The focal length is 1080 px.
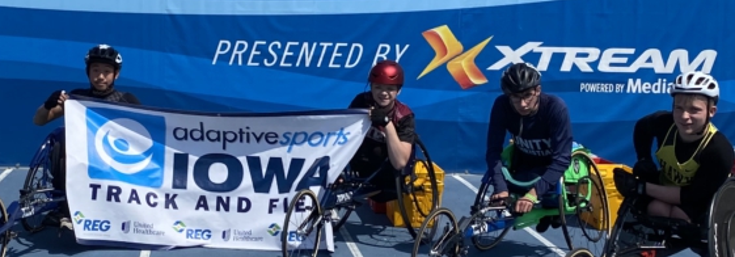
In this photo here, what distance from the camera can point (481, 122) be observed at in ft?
37.6

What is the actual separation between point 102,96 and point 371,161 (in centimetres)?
203

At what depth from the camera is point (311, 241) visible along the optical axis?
7.41m

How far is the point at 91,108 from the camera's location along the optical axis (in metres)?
7.42

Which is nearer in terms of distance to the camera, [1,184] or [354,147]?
[354,147]

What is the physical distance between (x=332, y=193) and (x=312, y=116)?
0.56 meters

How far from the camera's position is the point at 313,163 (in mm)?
7598

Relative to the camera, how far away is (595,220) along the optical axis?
28.3 feet

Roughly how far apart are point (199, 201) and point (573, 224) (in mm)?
3261

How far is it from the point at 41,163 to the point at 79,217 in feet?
1.50

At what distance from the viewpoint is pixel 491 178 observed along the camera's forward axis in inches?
281

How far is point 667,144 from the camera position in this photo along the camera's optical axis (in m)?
6.64

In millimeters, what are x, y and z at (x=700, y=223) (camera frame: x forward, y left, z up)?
(6449, -1931, -553)

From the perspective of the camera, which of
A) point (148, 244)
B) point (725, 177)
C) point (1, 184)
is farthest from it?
point (1, 184)

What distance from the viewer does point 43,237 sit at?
789 cm

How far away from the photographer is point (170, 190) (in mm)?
7562

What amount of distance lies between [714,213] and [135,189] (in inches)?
151

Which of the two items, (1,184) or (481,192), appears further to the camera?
(1,184)

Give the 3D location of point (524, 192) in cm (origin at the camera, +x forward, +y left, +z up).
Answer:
(735, -105, -43)

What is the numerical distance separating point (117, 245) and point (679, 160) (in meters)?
3.84

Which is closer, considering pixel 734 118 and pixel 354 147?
pixel 354 147

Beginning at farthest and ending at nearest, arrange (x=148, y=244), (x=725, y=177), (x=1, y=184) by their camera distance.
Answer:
(x=1, y=184), (x=148, y=244), (x=725, y=177)

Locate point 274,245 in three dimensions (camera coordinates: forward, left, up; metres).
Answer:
(7.60, 0.66, -0.83)
